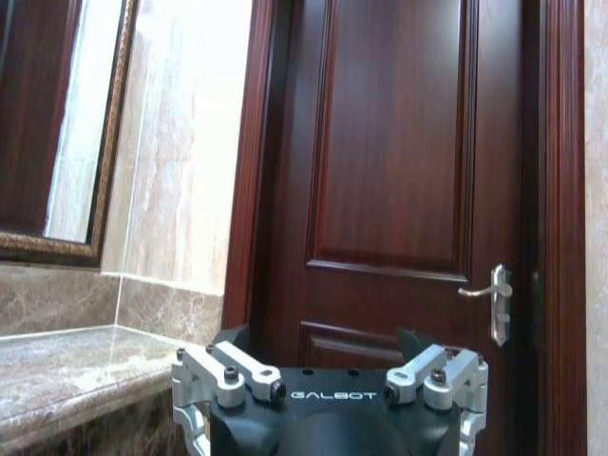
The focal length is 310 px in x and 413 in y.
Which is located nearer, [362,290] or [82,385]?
[82,385]

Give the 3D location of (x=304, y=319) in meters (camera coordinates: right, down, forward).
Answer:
(-0.014, 0.194, 0.907)

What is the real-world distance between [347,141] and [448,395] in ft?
2.806

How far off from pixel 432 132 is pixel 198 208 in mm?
709

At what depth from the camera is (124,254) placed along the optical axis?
0.983 meters

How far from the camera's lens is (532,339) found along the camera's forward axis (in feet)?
2.282

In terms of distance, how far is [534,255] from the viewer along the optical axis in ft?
2.345

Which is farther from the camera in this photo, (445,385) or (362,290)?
(362,290)

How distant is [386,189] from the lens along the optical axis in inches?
34.99

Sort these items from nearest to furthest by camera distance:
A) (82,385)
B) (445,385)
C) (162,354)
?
(445,385)
(82,385)
(162,354)

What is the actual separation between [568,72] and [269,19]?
0.776 meters

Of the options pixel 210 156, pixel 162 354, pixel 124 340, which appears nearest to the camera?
pixel 162 354

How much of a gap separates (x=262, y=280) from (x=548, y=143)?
0.757 m

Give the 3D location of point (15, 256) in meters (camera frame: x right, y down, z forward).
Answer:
(-0.670, 0.042, 0.698)

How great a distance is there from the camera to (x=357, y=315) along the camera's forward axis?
867 millimetres

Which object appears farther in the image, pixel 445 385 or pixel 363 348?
pixel 363 348

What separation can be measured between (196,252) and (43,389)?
465mm

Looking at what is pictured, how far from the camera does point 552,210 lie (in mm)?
671

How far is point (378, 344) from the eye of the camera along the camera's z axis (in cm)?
84.2

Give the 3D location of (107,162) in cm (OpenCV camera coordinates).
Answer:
(-59.2, -15.1, 89.9)

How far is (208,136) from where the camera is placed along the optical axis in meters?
0.966

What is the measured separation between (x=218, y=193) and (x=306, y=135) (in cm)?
30.4

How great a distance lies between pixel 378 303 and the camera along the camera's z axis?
854mm
